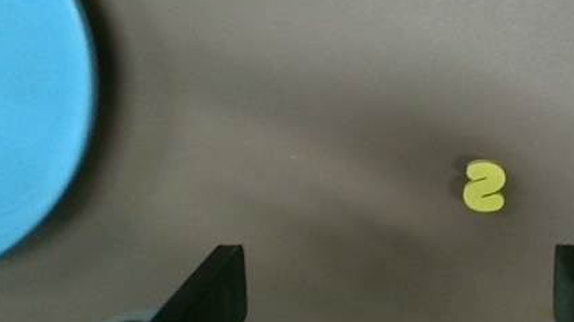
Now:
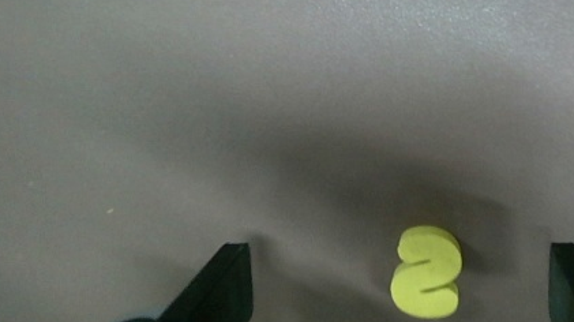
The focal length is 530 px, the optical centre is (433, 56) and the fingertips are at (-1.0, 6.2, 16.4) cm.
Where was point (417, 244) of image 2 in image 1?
[478, 168]
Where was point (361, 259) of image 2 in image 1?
[443, 180]
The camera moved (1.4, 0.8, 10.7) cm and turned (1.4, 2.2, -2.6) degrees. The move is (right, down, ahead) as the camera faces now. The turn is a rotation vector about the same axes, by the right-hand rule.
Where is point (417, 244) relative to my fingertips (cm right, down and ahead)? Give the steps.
In image 1: (478, 168)
Lens distortion: small
Corrected for the turn = (478, 168) rotated by (-1.4, -2.2, 2.6) degrees = (452, 183)
Parallax in y = 183 - 244 = -61 px
Pixels from centre = 183 - 56 = 127 px
Depth = (focal length * move down - pixels from centre * move ahead) / parallax = (530 * 0.8 - 127 * 10.7) / (-61) = (424 - 1358.9) / (-61) = -934.9 / (-61) = 15.3 cm
Right of the camera = (x - centre x) * depth / focal length = (417 - 433) * 15.3 / 530 = -0.5 cm
Down from the camera = (y - centre y) * depth / focal length = (244 - 56) * 15.3 / 530 = 5.4 cm
From the fingertips = (right, down, depth) - fingertips = (-0.5, 5.4, 15.3) - (-1.0, 6.2, 16.4) = (0.5, -0.8, -1.1) cm
Would closing now pinch that exact spot? yes
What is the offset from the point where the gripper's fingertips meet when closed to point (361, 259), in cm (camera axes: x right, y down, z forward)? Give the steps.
In image 1: (443, 180)
Lens distortion: small
Corrected for the turn = (443, 180) rotated by (-1.4, -2.2, 2.6) degrees = (417, 194)
Parallax in y = 194 - 259 = -65 px
Pixels from centre = 194 - 56 = 138 px
Depth = (focal length * move down - pixels from centre * move ahead) / parallax = (530 * 0.8 - 138 * 10.7) / (-65) = (424 - 1476.6) / (-65) = -1052.6 / (-65) = 16.2 cm
Right of the camera = (x - centre x) * depth / focal length = (361 - 433) * 16.2 / 530 = -2.2 cm
Down from the camera = (y - centre y) * depth / focal length = (259 - 56) * 16.2 / 530 = 6.2 cm
From the fingertips = (right, down, depth) - fingertips = (-2.2, 6.2, 16.2) - (-1.0, 6.2, 16.4) = (-1.2, 0.0, -0.2) cm
Would closing now pinch that exact spot? yes
